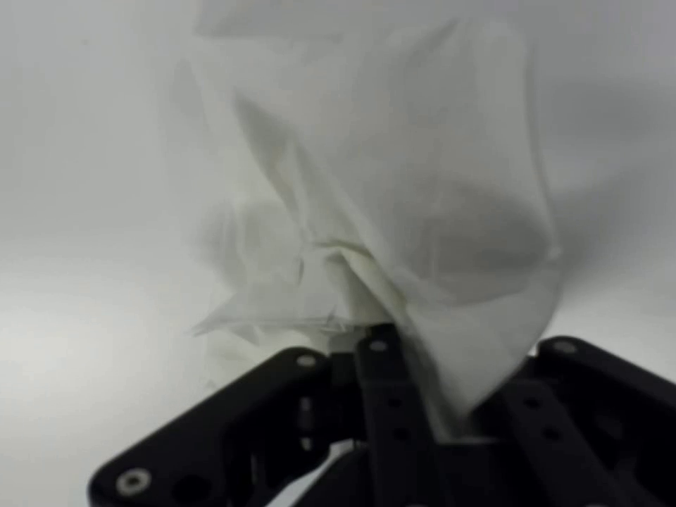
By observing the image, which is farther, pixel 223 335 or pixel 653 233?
pixel 223 335

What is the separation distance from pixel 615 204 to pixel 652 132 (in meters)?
0.020

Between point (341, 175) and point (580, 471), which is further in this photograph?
point (341, 175)

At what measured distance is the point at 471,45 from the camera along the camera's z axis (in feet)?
0.449

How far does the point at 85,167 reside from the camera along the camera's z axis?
0.177 m

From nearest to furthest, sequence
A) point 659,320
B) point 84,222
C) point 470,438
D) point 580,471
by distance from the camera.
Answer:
point 580,471
point 470,438
point 659,320
point 84,222

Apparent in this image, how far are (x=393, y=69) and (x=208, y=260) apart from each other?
90mm

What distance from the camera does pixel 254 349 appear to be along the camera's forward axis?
0.602 ft

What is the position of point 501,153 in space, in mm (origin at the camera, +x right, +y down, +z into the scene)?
(44, -27, 146)

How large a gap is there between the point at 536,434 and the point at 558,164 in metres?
0.079

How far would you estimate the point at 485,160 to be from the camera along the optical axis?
0.482 ft

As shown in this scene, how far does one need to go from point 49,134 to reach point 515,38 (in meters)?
0.152

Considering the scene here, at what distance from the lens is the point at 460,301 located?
0.511 feet

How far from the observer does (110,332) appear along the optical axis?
20.9 centimetres

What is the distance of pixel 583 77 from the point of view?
5.25 inches

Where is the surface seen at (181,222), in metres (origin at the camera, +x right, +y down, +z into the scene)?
(-0.055, -0.011, 0.178)

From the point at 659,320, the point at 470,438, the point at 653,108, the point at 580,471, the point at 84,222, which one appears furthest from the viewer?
the point at 84,222

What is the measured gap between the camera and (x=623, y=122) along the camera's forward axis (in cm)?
13.6

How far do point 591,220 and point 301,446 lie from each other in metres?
0.098

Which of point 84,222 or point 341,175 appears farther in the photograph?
point 84,222

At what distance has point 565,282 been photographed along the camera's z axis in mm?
156

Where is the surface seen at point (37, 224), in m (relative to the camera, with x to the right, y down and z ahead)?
(-0.118, -0.011, 0.194)
